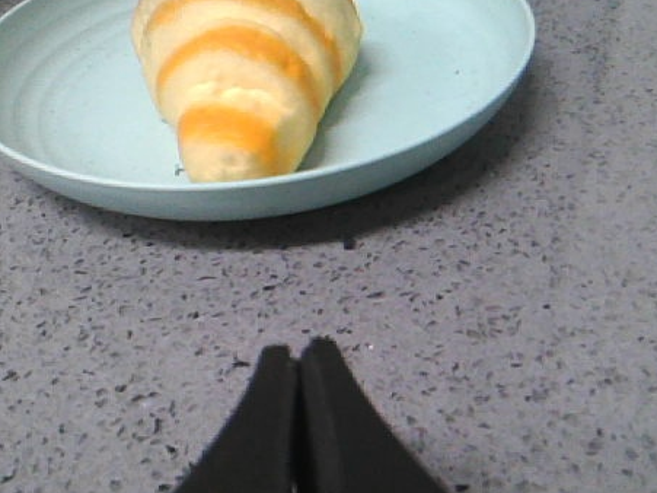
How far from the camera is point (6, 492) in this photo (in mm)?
151

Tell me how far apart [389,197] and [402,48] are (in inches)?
3.66

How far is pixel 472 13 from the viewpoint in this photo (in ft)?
0.929

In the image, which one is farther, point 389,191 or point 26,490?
point 389,191

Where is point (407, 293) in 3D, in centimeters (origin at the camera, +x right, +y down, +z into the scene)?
(2.0, 1.2, 18.8)

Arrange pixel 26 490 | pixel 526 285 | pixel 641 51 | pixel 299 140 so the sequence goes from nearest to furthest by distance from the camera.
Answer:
pixel 26 490, pixel 526 285, pixel 299 140, pixel 641 51

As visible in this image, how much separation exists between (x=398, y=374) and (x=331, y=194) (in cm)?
5.2

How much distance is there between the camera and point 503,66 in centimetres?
24.8

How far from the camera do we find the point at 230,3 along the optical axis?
22.6cm

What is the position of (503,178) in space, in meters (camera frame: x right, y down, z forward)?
(0.054, -0.021, 0.224)

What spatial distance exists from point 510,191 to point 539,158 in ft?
0.068

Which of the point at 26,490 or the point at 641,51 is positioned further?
the point at 641,51

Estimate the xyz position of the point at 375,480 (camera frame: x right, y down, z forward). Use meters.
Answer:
(0.005, 0.024, 0.076)

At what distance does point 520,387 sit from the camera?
16.6 centimetres

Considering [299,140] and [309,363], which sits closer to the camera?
[309,363]

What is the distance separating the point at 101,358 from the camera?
0.176 meters

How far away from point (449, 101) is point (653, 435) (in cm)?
13.4

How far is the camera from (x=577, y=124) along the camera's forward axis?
245 mm

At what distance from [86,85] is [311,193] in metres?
0.135

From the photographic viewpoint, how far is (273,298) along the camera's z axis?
18.9 centimetres

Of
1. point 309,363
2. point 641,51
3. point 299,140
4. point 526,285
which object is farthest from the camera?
point 641,51

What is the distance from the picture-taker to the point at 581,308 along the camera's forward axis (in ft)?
0.599

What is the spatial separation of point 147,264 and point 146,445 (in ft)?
0.193
